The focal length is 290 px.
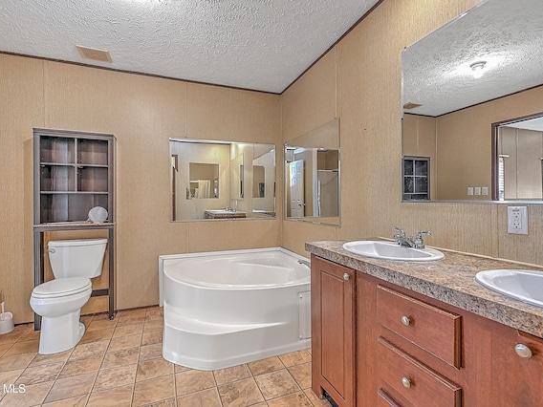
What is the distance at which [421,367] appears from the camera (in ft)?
3.36

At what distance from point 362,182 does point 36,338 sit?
3107mm

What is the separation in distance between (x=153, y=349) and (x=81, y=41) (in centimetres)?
269

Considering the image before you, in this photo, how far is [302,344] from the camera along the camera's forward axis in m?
2.37

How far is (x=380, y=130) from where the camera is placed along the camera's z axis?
2.03 meters

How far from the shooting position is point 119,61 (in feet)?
9.72

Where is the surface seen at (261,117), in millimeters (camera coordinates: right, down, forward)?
(-123, -1097, 3742)

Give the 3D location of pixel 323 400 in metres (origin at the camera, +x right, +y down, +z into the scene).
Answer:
(0.32, 1.19, 1.75)

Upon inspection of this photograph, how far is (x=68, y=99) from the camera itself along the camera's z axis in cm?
300

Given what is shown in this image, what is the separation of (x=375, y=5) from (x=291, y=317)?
2414 mm

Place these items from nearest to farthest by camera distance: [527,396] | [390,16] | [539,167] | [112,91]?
1. [527,396]
2. [539,167]
3. [390,16]
4. [112,91]

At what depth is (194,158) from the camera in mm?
3462

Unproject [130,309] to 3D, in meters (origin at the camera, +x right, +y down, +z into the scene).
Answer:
(-1.53, 1.15, 3.23)

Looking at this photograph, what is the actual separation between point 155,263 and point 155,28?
2.30 m

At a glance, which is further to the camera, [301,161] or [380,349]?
[301,161]

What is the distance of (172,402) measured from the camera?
1.76 metres

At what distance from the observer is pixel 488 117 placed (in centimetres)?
140

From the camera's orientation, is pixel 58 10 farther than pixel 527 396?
Yes

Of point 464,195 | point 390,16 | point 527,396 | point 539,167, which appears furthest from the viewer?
point 390,16

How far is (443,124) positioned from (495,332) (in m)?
1.24

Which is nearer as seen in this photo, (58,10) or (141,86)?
(58,10)

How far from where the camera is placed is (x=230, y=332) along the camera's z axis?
216 centimetres
